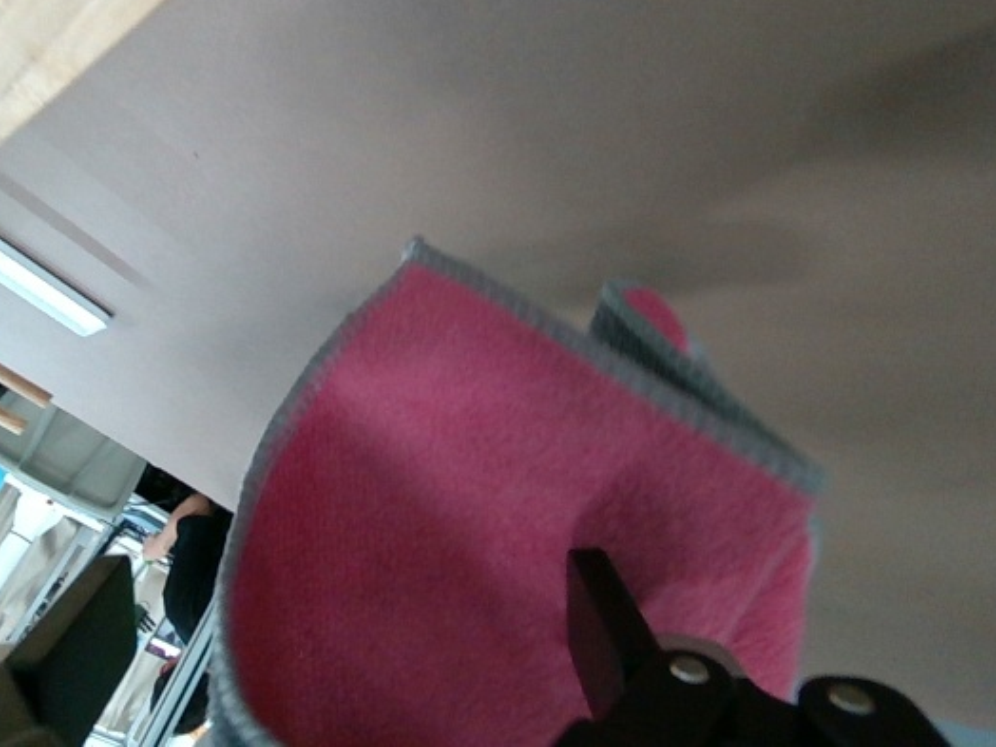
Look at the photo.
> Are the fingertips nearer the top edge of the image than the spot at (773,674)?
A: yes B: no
A
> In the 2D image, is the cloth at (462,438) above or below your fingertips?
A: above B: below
A
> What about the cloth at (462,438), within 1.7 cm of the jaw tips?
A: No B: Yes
A
